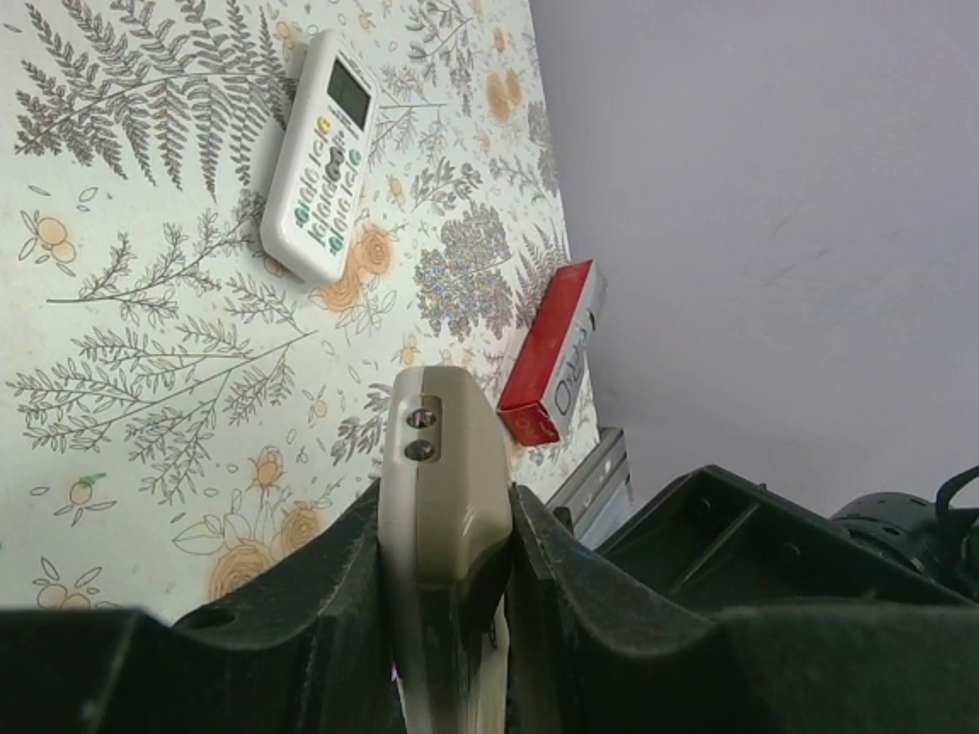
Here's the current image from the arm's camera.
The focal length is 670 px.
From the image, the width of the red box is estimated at 0.05 meters.
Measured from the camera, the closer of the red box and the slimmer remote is the slimmer remote.
